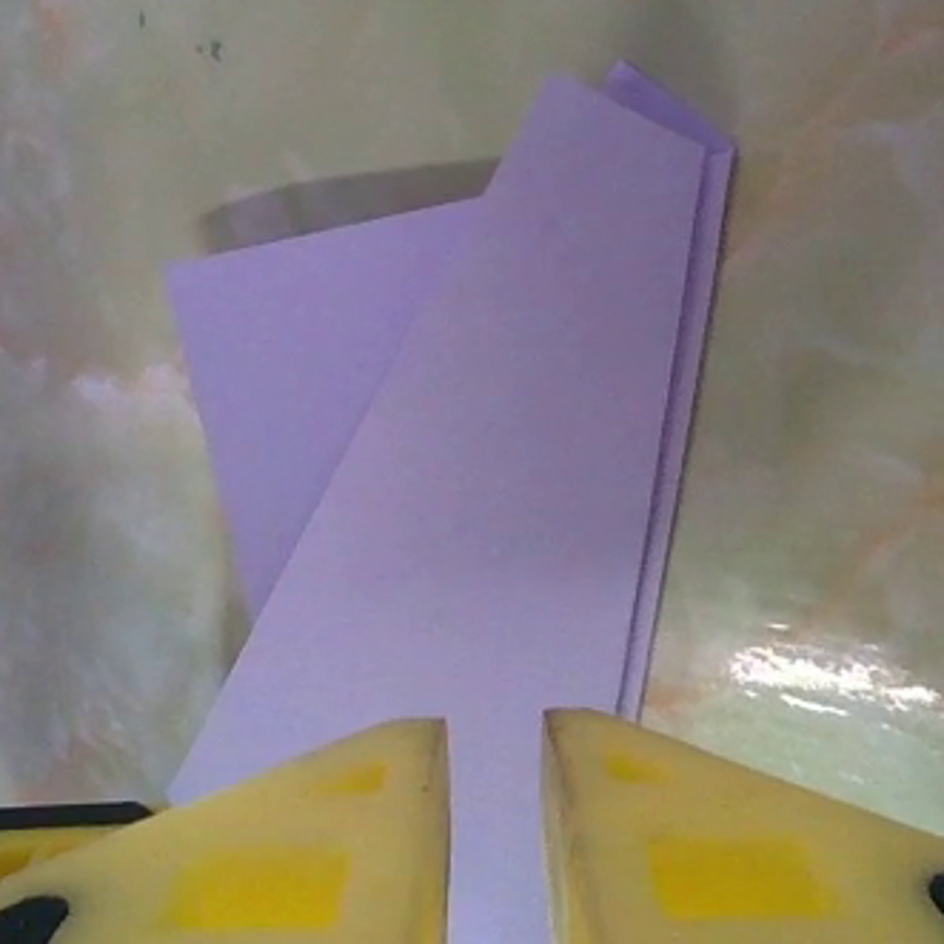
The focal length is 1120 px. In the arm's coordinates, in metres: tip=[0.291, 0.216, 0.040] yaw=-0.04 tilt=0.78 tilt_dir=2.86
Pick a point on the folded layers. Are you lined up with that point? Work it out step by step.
Folded layers: pixel (494, 414)
Spot straight below the gripper: (680, 637)
Gap right in the image ≈ -0.023 m
Gap up in the image ≈ 0.019 m
Image right, in the arm's axes = (cos(yaw), sin(yaw)) = (cos(-0.04), sin(-0.04)) = (0.999, -0.040)
Image up, in the arm's axes = (-sin(yaw), cos(yaw)) = (0.040, 0.999)
Move = gap right × image right + gap up × image up = -0.023 × (0.999, -0.040) + 0.019 × (0.040, 0.999) = (-0.022, 0.020) m
New position = tip + move = (0.291, 0.216) + (-0.022, 0.020) = (0.269, 0.236) m
Distance to move = √((-0.022)² + 0.020²) = 0.030 m
Lined up (within 0.02 m)? 0.030 ≥ 0.02, so no
